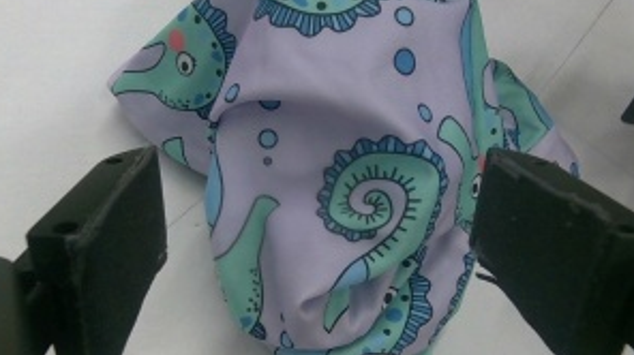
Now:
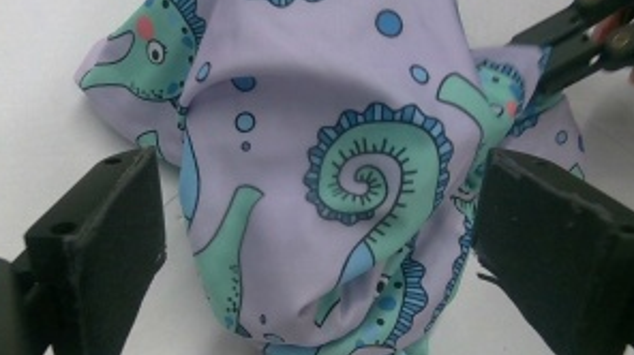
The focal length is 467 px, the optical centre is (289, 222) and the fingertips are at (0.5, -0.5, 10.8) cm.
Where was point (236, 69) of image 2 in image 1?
[263, 93]
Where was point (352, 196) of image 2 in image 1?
[358, 215]
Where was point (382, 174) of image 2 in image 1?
[389, 199]
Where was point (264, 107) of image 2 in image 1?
[286, 127]
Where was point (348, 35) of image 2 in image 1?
[367, 69]
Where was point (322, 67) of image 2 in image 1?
[342, 99]
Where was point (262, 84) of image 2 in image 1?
[286, 105]
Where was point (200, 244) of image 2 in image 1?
[221, 249]
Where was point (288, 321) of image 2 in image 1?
[297, 324]
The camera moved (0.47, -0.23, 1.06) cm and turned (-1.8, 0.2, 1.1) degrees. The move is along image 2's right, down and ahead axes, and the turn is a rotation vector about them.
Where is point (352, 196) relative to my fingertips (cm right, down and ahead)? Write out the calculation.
Match in image 1: (358, 215)
Lens distortion: small
Without the rotation = (358, 215) rotated by (1.8, -0.2, -1.1) degrees = (356, 199)
Shift in x = 356 - 352 = 4 px, too small to triangulate
Estimated depth ≈ 13.6 cm
Right of the camera = (x - centre x) * depth / focal length = (352 - 289) * 13.6 / 467 = 1.8 cm
Down from the camera = (y - centre y) * depth / focal length = (196 - 222) * 13.6 / 467 = -0.8 cm
Offset = (right, down, depth) - fingertips = (1.8, -0.8, 13.6) - (0.5, -0.5, 10.8) = (1.3, -0.3, 2.8) cm
Between the fingers? no
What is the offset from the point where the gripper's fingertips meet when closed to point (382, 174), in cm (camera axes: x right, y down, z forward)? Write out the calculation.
Match in image 1: (389, 199)
Lens distortion: small
Without the rotation = (389, 199) rotated by (1.8, -0.2, -1.1) degrees = (387, 182)
Shift in y = 182 - 174 = 8 px, too small to triangulate
Estimated depth ≈ 13.2 cm
Right of the camera = (x - centre x) * depth / focal length = (382 - 289) * 13.2 / 467 = 2.6 cm
Down from the camera = (y - centre y) * depth / focal length = (174 - 222) * 13.2 / 467 = -1.4 cm
Offset = (right, down, depth) - fingertips = (2.6, -1.4, 13.2) - (0.5, -0.5, 10.8) = (2.1, -0.9, 2.4) cm
Between the fingers? no
